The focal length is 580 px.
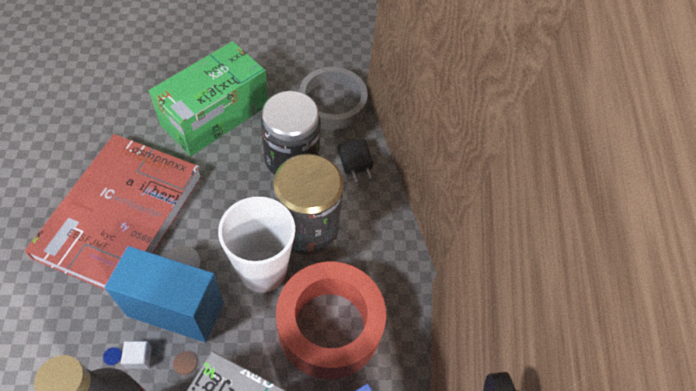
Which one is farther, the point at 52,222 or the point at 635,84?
the point at 52,222

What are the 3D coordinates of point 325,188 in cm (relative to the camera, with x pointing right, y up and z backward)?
(-2.4, 0.7, -60.9)

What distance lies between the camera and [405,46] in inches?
24.86

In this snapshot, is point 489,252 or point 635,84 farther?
point 489,252

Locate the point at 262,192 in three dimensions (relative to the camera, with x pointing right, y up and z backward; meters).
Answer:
(-0.107, 0.003, -0.728)

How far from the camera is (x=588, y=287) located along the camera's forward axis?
10.52 inches

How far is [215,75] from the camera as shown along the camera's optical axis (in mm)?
726

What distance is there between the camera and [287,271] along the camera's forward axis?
2.222 ft

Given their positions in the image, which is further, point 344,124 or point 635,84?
point 344,124

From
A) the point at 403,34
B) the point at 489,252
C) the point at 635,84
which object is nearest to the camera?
the point at 635,84

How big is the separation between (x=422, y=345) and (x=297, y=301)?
14.9cm

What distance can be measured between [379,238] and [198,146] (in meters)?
0.26

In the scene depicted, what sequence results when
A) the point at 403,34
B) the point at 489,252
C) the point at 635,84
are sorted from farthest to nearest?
the point at 403,34 → the point at 489,252 → the point at 635,84

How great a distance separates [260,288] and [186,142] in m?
0.21

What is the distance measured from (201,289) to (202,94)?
0.855 ft

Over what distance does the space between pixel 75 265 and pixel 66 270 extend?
22 mm

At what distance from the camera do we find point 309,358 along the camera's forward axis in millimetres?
580

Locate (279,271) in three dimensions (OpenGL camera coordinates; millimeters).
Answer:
(-73, -80, -615)

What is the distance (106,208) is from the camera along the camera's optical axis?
0.68 m

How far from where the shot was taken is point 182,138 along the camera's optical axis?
0.72 meters

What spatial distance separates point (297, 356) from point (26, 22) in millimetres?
645

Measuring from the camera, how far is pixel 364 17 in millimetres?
900

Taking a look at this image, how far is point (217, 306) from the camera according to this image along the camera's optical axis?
24.67 inches
